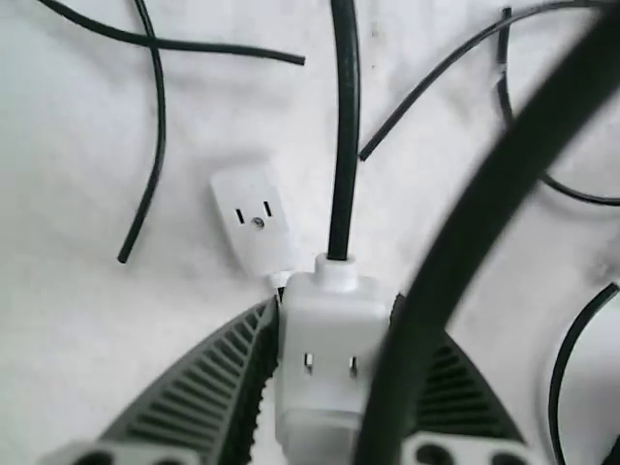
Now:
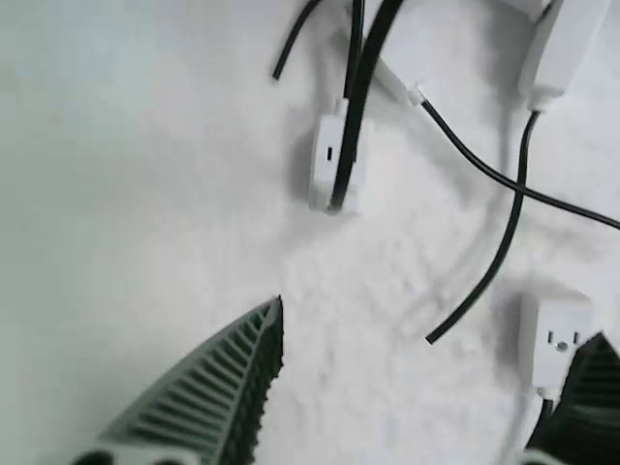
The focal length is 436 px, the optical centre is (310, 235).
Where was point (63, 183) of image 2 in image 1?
out of view
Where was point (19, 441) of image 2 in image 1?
out of view
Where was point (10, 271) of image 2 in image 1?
out of view
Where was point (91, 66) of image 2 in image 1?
out of view
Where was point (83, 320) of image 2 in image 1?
out of view
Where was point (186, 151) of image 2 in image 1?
out of view
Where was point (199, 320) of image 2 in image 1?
out of view
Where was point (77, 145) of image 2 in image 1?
out of view
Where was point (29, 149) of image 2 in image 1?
out of view
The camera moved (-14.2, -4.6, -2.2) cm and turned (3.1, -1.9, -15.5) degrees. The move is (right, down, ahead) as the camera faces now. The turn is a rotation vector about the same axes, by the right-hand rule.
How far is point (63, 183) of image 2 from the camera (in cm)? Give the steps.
In image 1: out of view, so can't triangulate
Estimated depth ≈ 25.9 cm
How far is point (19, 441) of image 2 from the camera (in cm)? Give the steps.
In image 1: out of view, so can't triangulate
Estimated depth ≈ 29.1 cm
